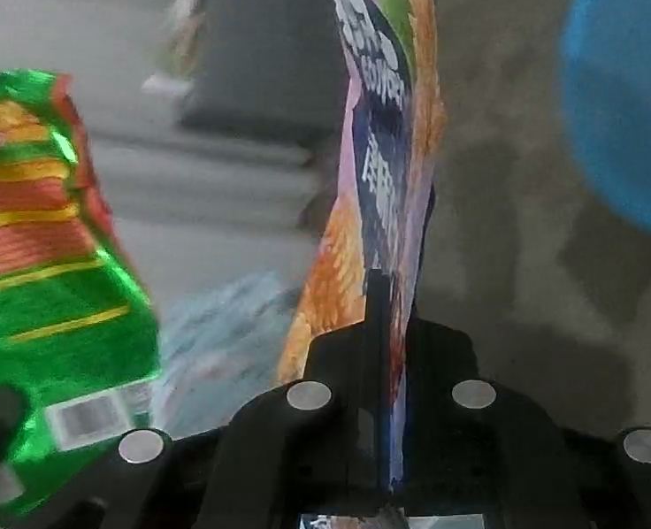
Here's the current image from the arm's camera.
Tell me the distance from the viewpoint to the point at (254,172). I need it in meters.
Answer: 1.42 m.
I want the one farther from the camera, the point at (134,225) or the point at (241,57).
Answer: Looks like the point at (134,225).
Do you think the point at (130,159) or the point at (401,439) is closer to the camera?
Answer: The point at (401,439) is nearer the lens.
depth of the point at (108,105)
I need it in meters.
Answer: Close to 1.26 m.
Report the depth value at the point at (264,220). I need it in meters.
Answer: Roughly 1.46 m.
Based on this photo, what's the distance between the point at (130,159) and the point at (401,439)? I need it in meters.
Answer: roughly 1.35 m
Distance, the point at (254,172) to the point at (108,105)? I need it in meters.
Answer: Roughly 0.42 m in a straight line.
